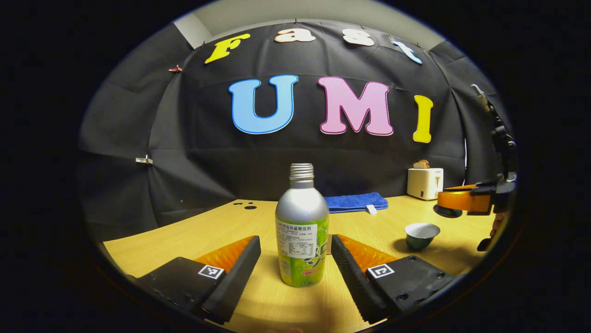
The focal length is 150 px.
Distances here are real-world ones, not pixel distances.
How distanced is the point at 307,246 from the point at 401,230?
328 millimetres

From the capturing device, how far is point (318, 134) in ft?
1.939

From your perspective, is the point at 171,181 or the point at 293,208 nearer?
the point at 293,208

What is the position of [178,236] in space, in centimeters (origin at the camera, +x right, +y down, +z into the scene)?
(-31.2, 20.5, 26.3)

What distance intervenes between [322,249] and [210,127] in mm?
697

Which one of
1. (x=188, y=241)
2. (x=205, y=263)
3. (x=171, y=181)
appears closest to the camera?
(x=205, y=263)

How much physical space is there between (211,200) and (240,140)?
0.377 metres

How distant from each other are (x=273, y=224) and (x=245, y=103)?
1.822 ft

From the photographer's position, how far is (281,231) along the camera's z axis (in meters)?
0.144

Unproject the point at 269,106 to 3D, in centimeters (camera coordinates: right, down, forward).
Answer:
(-10.7, -29.7, 56.6)

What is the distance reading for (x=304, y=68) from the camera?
1.685ft

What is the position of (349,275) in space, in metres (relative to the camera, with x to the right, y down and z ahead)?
(0.042, 0.094, 0.080)

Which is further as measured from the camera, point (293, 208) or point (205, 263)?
point (293, 208)

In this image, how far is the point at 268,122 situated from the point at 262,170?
24.2 centimetres

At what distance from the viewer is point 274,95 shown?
0.554m

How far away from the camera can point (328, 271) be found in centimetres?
18.5

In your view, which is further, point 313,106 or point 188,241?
point 313,106

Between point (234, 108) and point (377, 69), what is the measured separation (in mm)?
737

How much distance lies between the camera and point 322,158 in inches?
24.56

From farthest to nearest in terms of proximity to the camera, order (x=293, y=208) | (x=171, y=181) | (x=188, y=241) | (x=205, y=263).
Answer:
(x=171, y=181), (x=188, y=241), (x=293, y=208), (x=205, y=263)

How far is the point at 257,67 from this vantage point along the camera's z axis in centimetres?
51.7

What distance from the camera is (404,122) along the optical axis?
1.784ft

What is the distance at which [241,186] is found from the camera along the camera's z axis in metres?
0.673
